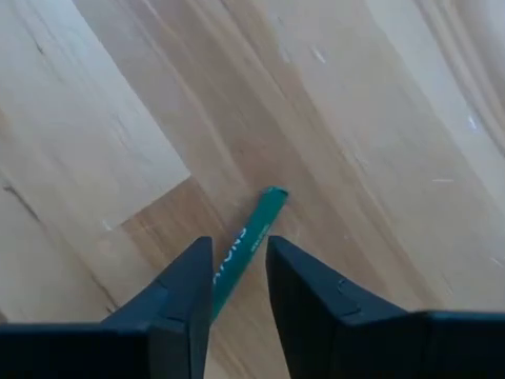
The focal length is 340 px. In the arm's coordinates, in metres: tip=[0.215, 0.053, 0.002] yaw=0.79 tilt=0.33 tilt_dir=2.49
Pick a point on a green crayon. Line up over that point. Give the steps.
Green crayon: at (245, 250)
Where the gripper would land: (236, 239)
Offset right in the picture ≈ 0.004 m
Offset up in the picture ≈ -0.004 m
Picture right, in the arm's axes = (cos(yaw), sin(yaw)) = (cos(0.79), sin(0.79)) = (0.704, 0.710)
Picture up, in the arm's axes = (-sin(yaw), cos(yaw)) = (-0.710, 0.704)
Move = offset right · picture right + offset up · picture up = 0.004 · (0.704, 0.710) + (-0.004) · (-0.710, 0.704) = (0.006, 0.000) m
Target = tip + move = (0.215, 0.053) + (0.006, 0.000) = (0.221, 0.053) m
Length of the move = √(0.006² + 0.000²) = 0.006 m
Already lined up (within 0.02 m)? 0.006 < 0.02, so yes
